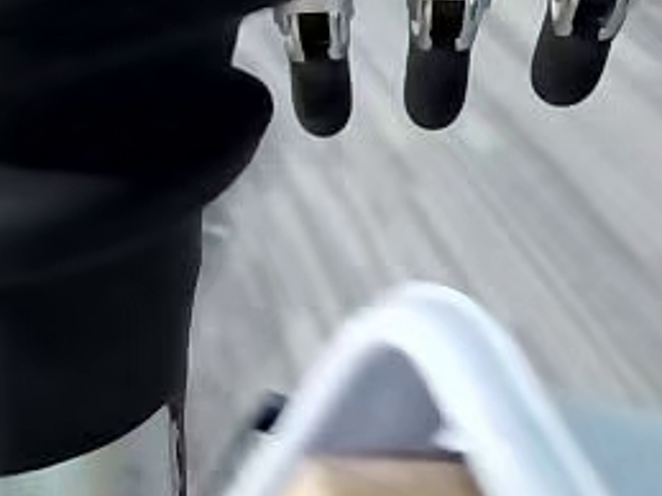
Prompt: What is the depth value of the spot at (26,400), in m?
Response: ~0.063 meters

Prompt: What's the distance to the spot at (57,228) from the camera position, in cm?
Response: ~5.3 centimeters

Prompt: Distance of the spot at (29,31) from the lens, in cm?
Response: ~4.7 centimeters

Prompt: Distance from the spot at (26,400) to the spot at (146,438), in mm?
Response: ~12 millimeters

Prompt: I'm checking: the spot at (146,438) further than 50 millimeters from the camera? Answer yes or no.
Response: yes

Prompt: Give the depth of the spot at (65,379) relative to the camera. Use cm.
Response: ~6.3 centimeters

